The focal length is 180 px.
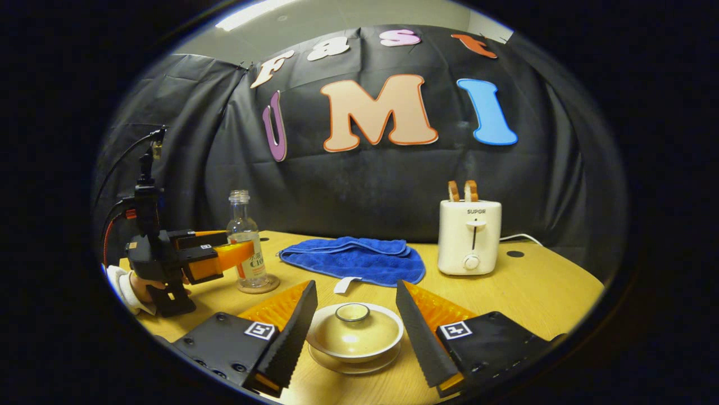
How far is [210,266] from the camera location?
15.0cm

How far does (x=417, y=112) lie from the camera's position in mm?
488

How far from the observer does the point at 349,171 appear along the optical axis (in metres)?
0.59

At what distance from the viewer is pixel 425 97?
0.47 m

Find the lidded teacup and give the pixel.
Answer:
(355,332)

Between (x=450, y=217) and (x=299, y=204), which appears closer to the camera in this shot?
(x=450, y=217)

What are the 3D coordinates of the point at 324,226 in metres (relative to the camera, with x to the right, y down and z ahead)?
(-0.133, 0.083, 0.665)

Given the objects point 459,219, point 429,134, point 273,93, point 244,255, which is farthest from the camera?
point 273,93

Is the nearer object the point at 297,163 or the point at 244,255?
the point at 244,255

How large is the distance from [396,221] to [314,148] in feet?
1.33

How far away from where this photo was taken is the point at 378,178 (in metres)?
0.57

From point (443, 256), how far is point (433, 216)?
0.725 feet

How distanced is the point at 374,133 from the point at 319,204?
1.112 feet

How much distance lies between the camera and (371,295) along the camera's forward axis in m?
0.28

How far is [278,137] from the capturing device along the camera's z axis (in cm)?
61.6

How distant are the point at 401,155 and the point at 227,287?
1.967 ft

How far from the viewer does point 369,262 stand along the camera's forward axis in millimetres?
409

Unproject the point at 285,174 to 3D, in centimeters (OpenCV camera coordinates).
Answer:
(-29.1, -14.2, 65.2)
